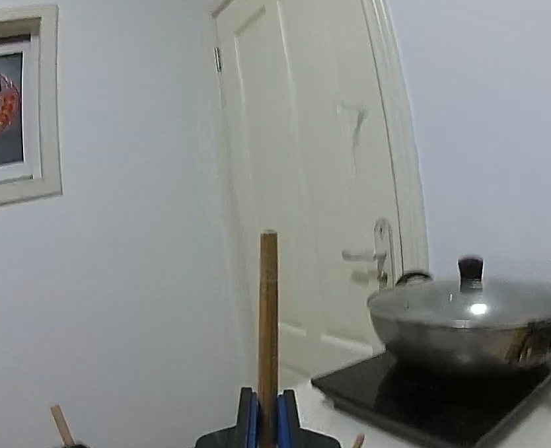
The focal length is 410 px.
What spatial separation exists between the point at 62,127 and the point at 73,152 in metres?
0.115

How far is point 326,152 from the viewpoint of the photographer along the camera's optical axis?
117.0cm

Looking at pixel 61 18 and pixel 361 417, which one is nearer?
pixel 361 417

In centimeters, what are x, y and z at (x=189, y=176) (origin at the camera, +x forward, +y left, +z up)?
(166.3, 34.9, 20.3)

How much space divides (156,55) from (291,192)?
35.39 inches

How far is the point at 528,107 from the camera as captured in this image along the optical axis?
2.125 ft

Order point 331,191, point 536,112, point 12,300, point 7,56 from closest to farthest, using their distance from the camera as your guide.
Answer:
point 536,112 < point 331,191 < point 12,300 < point 7,56

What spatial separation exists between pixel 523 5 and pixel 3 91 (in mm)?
1766

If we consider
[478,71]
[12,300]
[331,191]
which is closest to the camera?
[478,71]

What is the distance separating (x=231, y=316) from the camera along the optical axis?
1712 mm

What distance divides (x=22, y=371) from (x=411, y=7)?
1699 millimetres

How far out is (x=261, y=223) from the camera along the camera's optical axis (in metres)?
1.516

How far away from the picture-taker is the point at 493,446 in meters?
0.376

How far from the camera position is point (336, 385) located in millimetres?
531

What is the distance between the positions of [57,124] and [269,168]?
0.846 m

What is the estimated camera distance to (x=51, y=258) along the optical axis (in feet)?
4.481

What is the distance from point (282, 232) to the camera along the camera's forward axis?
140.7cm

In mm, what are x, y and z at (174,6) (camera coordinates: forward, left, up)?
(1681, 448, 1036)

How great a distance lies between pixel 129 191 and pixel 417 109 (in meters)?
1.113

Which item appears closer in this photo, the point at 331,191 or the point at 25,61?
the point at 331,191

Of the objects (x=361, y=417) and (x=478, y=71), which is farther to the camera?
(x=478, y=71)

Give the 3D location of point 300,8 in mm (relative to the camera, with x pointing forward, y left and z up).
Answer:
(1180, -83, 696)

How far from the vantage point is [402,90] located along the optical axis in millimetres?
900
